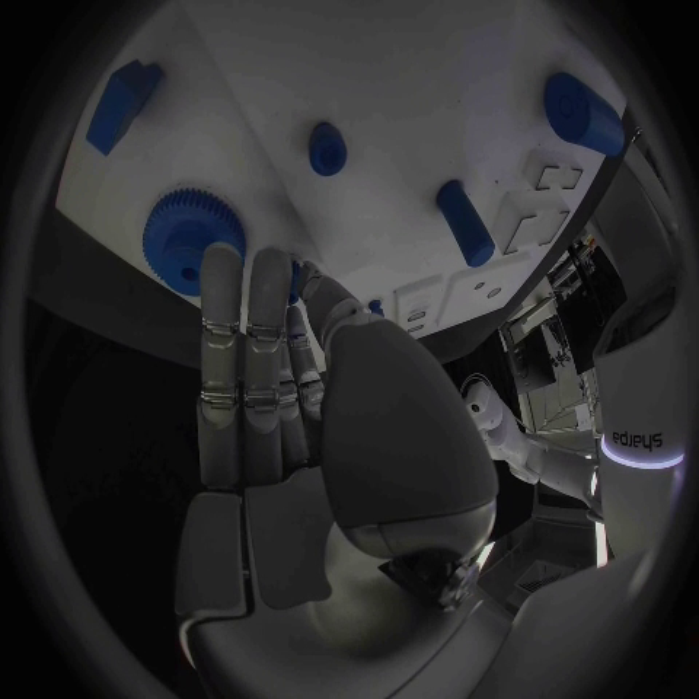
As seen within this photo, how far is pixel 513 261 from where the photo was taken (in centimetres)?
16.8

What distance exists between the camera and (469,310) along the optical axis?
0.273 metres

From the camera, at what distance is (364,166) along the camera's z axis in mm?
75

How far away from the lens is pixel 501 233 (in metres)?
0.121

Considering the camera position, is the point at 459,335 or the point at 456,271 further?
the point at 459,335

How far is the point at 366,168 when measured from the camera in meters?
0.076

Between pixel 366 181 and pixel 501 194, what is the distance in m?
0.112

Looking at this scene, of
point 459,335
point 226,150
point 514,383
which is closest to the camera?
point 226,150

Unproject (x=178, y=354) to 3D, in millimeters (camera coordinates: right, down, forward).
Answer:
(-214, 7, 199)

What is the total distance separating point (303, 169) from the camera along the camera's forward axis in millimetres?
71

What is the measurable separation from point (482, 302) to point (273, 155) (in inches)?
11.92

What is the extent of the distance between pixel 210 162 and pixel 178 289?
6.4cm

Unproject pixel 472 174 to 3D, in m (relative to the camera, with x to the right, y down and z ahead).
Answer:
(0.073, -0.080, 0.081)

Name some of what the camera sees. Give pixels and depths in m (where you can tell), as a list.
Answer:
- small blue knob (326, 146): 0.051 m
- blue peg (465, 222): 0.078 m
- blue gear (194, 238): 0.075 m
- blue block (121, 102)
- thick blue cylinder (583, 115)

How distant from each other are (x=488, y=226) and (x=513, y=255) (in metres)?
0.077

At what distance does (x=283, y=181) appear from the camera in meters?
0.074

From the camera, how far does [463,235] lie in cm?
7.9
